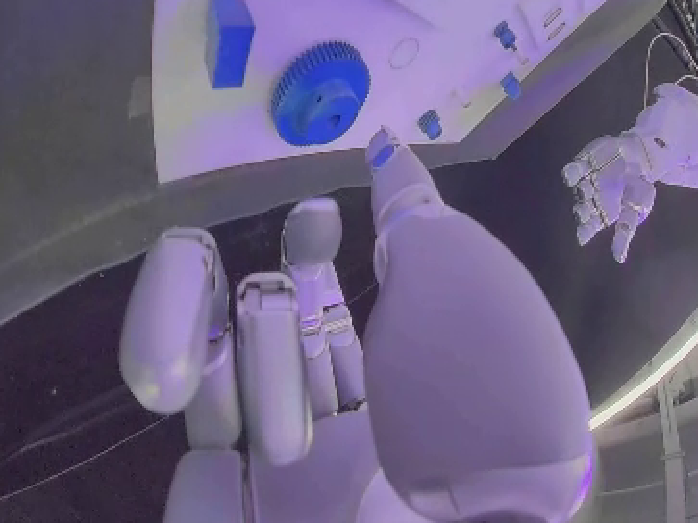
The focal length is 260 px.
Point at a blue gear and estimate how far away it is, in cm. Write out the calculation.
Pixel: (324, 91)
Edge pixels: (279, 135), (361, 53)
Size in the image = √((361 − 279)² + (135 − 53)²) = 116 px
Actual size ≈ 5.8 cm
Distance from the camera = focal length × actual size / size in the image = 260 × 5.8 / 116 = 13.0 cm
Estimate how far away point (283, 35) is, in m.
0.098
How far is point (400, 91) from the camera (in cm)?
19.1
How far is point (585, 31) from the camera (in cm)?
25.6
